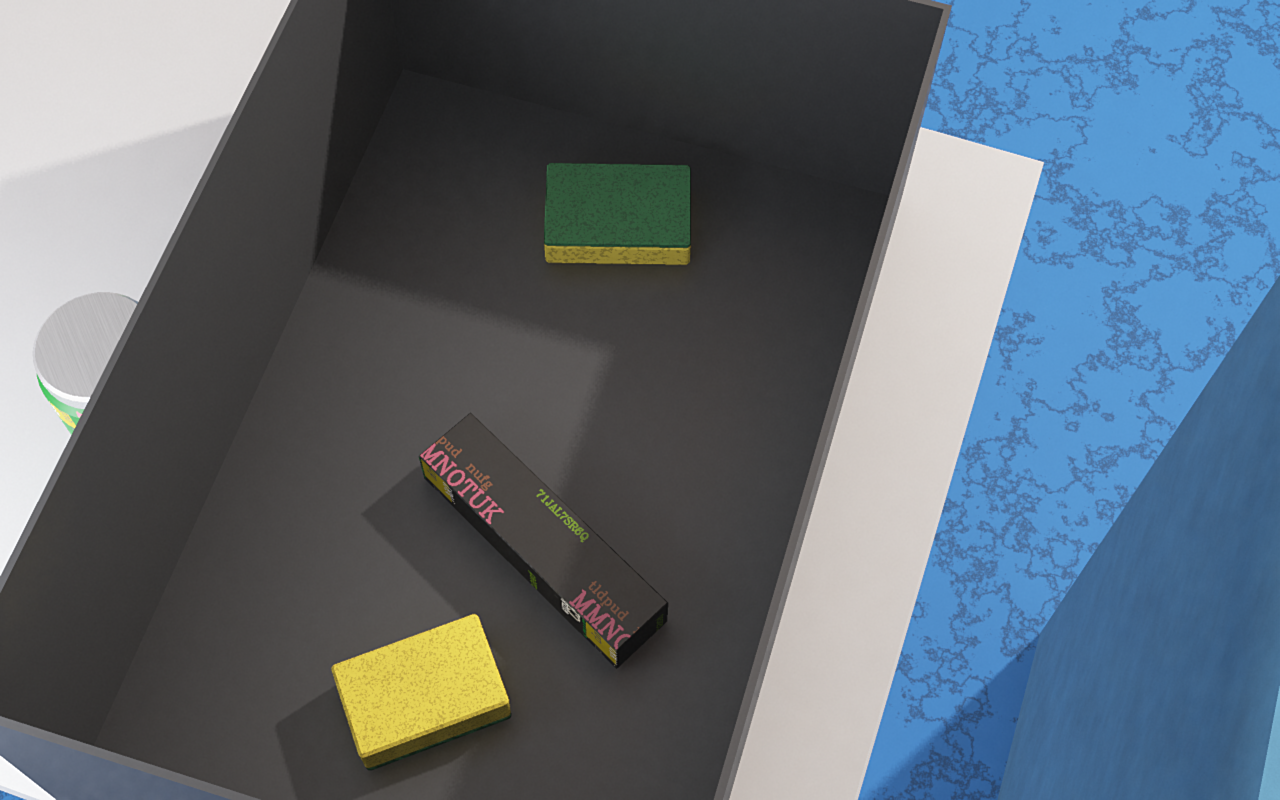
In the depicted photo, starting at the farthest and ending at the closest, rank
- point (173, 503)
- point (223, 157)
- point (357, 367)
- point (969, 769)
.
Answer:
point (969, 769) > point (357, 367) > point (173, 503) > point (223, 157)

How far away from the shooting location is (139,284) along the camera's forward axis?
49.16 inches

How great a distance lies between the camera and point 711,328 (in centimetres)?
123.2

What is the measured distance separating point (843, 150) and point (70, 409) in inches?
22.28

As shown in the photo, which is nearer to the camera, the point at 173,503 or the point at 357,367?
the point at 173,503

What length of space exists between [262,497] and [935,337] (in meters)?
0.49

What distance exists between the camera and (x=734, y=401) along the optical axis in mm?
1207

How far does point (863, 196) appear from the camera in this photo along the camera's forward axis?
128.3 cm

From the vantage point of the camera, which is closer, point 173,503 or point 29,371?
point 173,503

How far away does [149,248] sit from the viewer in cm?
126.2

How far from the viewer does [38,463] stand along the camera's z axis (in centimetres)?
118.5

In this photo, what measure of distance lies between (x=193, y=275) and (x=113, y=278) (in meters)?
0.23

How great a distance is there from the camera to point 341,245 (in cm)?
126.1

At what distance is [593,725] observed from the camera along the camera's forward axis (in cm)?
110.3

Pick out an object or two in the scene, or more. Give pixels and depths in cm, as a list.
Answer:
- box [544,540]: 111.8 cm

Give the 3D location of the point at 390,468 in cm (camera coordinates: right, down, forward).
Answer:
(-17.1, 4.7, 118.2)

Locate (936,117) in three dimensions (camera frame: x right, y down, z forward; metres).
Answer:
(0.424, -0.404, 2.462)

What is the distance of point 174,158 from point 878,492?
58.2 cm
